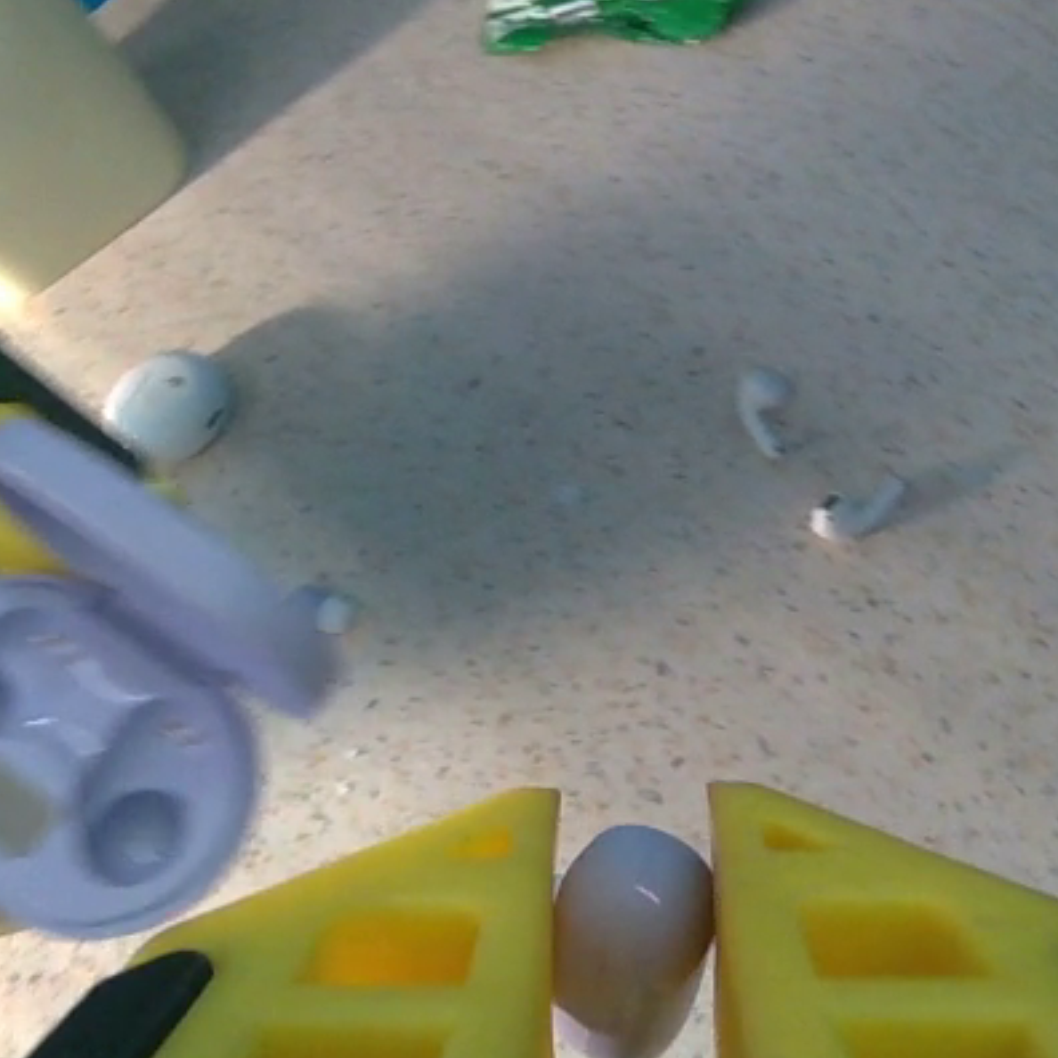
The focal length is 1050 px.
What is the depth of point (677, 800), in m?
0.303
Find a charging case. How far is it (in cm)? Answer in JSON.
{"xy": [41, 728], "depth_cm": 14.7}
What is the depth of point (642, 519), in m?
0.352
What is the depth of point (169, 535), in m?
0.127
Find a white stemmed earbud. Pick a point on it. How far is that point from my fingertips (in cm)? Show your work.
Where the fingertips would meet: at (633, 840), depth ≈ 9.3 cm
White stemmed earbud: at (765, 388), depth ≈ 35.4 cm
Ahead = object depth - fingertip depth = 35.4 - 9.3 = 26.1 cm
Right of the fingertips ≈ 4.8 cm
Down from the fingertips ≈ -5.6 cm
Straight-line distance = √(ahead² + right² + down²) = √(26.1² + 4.8² + (-5.6)²) = 27.1 cm
